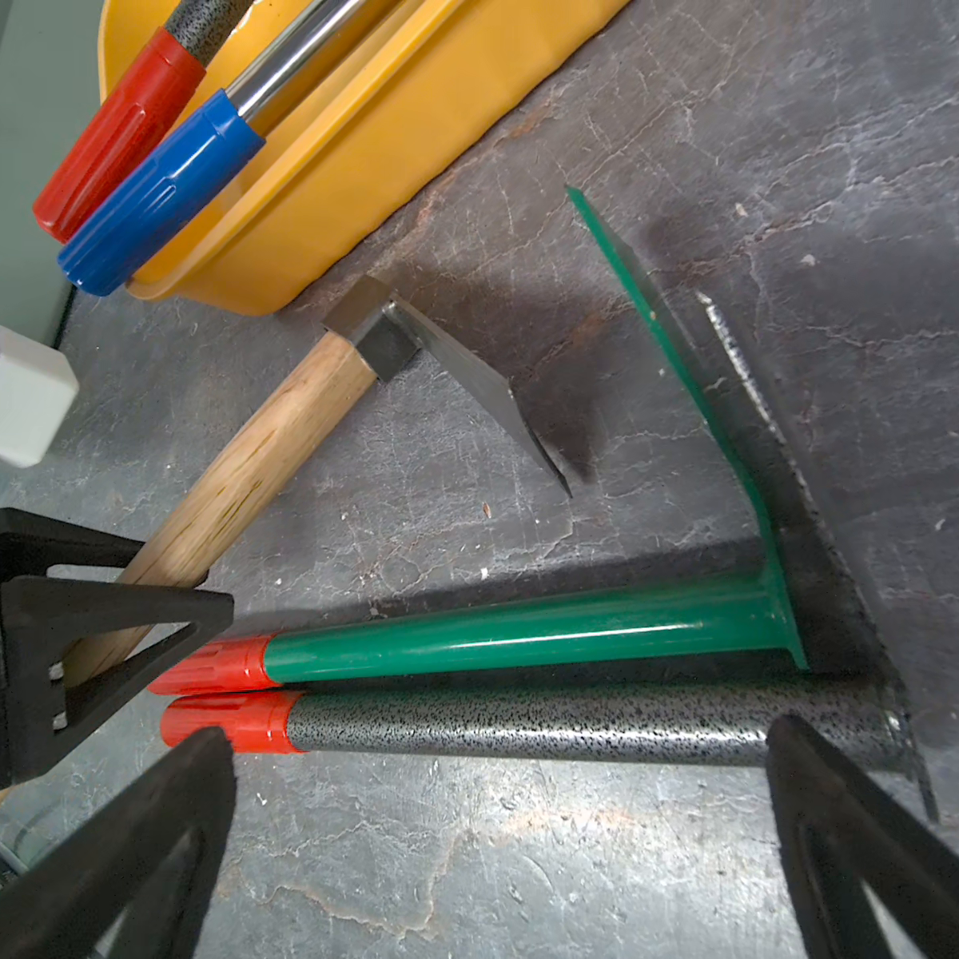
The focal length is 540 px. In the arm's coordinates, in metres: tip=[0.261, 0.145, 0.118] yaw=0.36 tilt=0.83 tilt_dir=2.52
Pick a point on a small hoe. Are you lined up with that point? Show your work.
Small hoe: pixel (270, 448)
Going straight down, the gripper lands at: (636, 692)
Error right in the picture: about -0.138 m
Error up in the picture: about 0.080 m
Picture right, in the arm's axes = (cos(yaw), sin(yaw)) = (cos(0.36), sin(0.36)) = (0.936, 0.352)
Picture up, in the arm's axes = (-sin(yaw), cos(yaw)) = (-0.352, 0.936)
Move = error right * picture right + error up * picture up = -0.138 * (0.936, 0.352) + 0.080 * (-0.352, 0.936) = (-0.157, 0.026) m
Goal = tip + move = (0.261, 0.145) + (-0.157, 0.026) = (0.104, 0.171) m
Length of the move = sqrt((-0.157)^2 + 0.026^2) = 0.159 m
Lined up (within 0.02 m)? 0.159 >= 0.02, so no
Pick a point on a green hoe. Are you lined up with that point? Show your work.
Green hoe: pixel (512, 633)
Going straight down, the gripper lands at: (636, 692)
Error right in the picture: about -0.045 m
Error up in the picture: about 0.014 m
Picture right, in the arm's axes = (cos(yaw), sin(yaw)) = (cos(0.36), sin(0.36)) = (0.936, 0.352)
Picture up, in the arm's axes = (-sin(yaw), cos(yaw)) = (-0.352, 0.936)
Move = error right * picture right + error up * picture up = -0.045 * (0.936, 0.352) + 0.014 * (-0.352, 0.936) = (-0.047, -0.003) m
Goal = tip + move = (0.261, 0.145) + (-0.047, -0.003) = (0.214, 0.142) m
Length of the move = sqrt((-0.047)^2 + (-0.003)^2) = 0.047 m
Lined up (within 0.02 m)? 0.047 >= 0.02, so no
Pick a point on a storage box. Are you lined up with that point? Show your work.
Storage box: pixel (338, 182)
Going straight down, the gripper lands at: (636, 692)
Error right in the picture: about -0.114 m
Error up in the picture: about 0.188 m
Picture right, in the arm's axes = (cos(yaw), sin(yaw)) = (cos(0.36), sin(0.36)) = (0.936, 0.352)
Picture up, in the arm's axes = (-sin(yaw), cos(yaw)) = (-0.352, 0.936)
Move = error right * picture right + error up * picture up = -0.114 * (0.936, 0.352) + 0.188 * (-0.352, 0.936) = (-0.173, 0.136) m
Goal = tip + move = (0.261, 0.145) + (-0.173, 0.136) = (0.088, 0.281) m
Length of the move = sqrt((-0.173)^2 + 0.136^2) = 0.220 m
Lined up (within 0.02 m)? 0.220 >= 0.02, so no
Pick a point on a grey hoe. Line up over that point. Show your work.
Grey hoe: pixel (570, 718)
Going straight down, the gripper lands at: (636, 692)
Error right in the picture: about -0.021 m
Error up in the picture: about -0.009 m
Picture right, in the arm's axes = (cos(yaw), sin(yaw)) = (cos(0.36), sin(0.36)) = (0.936, 0.352)
Picture up, in the arm's axes = (-sin(yaw), cos(yaw)) = (-0.352, 0.936)
Move = error right * picture right + error up * picture up = -0.021 * (0.936, 0.352) + (-0.009) * (-0.352, 0.936) = (-0.016, -0.016) m
Goal = tip + move = (0.261, 0.145) + (-0.016, -0.016) = (0.245, 0.129) m
Length of the move = sqrt((-0.016)^2 + (-0.016)^2) = 0.023 m
Already lined up (within 0.02 m)? 0.023 >= 0.02, so no
